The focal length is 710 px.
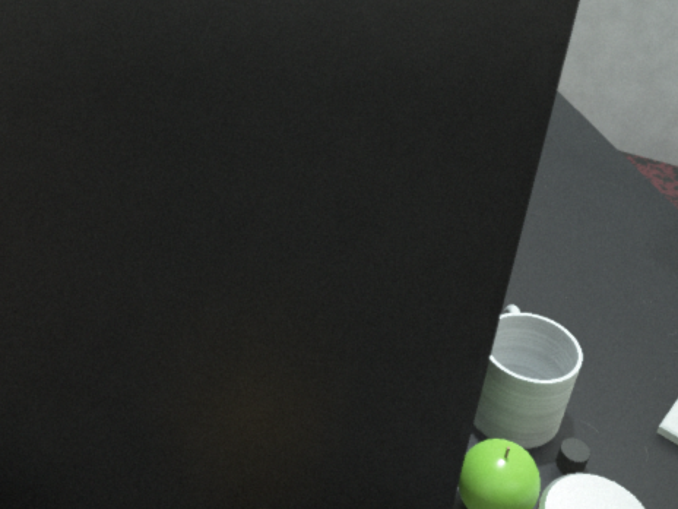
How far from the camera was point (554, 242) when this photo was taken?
85.5 cm

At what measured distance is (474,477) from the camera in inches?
20.38

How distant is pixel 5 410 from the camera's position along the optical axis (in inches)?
15.77

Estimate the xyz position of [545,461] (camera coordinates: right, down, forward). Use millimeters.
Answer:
(173, 172, 589)

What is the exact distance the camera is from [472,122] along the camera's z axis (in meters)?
0.332

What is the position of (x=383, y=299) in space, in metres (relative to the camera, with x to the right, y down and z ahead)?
(0.025, 0.024, 0.390)

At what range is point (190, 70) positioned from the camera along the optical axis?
301mm

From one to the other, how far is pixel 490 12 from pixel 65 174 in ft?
0.653

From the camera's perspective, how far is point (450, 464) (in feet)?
1.598

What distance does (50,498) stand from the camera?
448 millimetres

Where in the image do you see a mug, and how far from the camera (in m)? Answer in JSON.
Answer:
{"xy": [523, 398], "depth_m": 0.565}

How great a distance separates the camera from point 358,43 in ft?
0.991
